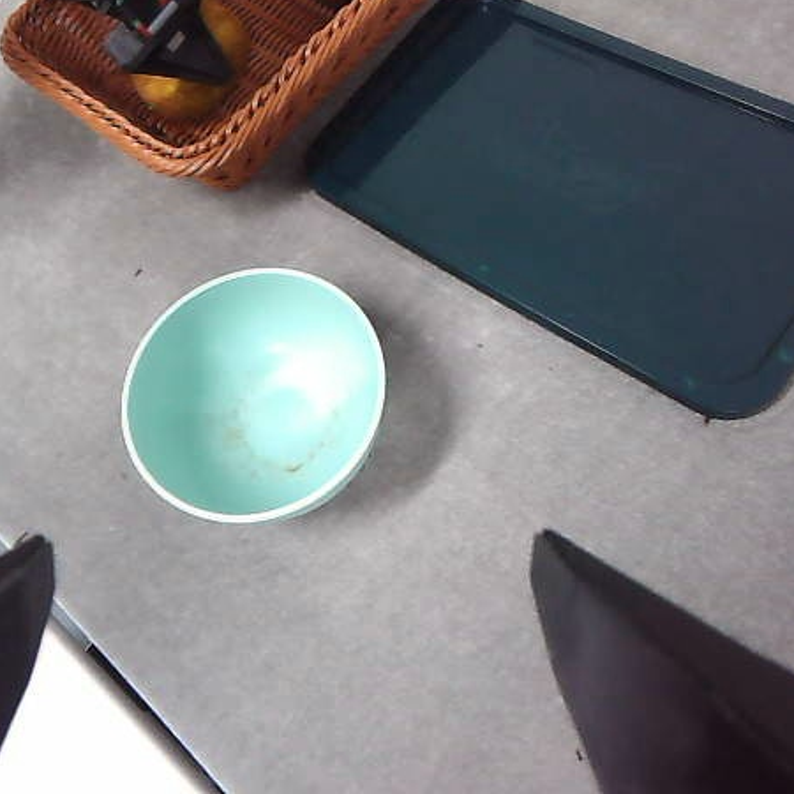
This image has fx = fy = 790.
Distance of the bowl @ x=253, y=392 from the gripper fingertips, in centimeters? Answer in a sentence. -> The gap between the jaw tips and the bowl @ x=253, y=392 is about 28.1 cm.
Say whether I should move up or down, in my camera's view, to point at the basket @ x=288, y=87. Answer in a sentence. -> For the jaws to point directly at the basket, the camera frame direction is up.
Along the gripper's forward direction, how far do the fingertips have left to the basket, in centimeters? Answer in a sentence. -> To be level with the basket, the gripper must still advance 32.3 cm.
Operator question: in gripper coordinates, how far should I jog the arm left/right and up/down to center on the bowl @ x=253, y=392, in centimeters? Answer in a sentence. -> To center the bowl @ x=253, y=392 on the tool axis, the gripper moves 2.1 cm left and 8.5 cm down.
